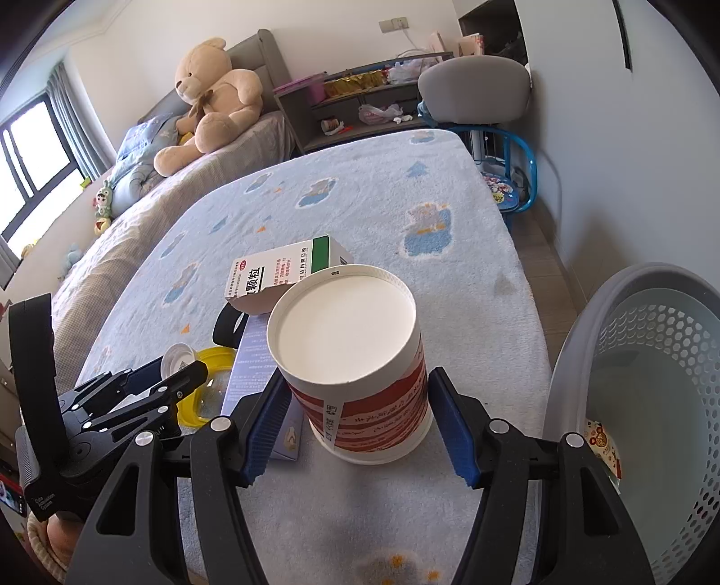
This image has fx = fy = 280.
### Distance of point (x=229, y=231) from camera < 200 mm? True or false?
false

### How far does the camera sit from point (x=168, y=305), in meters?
about 0.319 m

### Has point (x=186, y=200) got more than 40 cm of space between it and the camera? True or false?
true

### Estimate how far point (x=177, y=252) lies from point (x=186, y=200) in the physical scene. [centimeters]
about 46.8 cm

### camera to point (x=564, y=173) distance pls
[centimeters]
about 54.9 cm

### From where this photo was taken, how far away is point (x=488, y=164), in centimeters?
about 86.5 cm

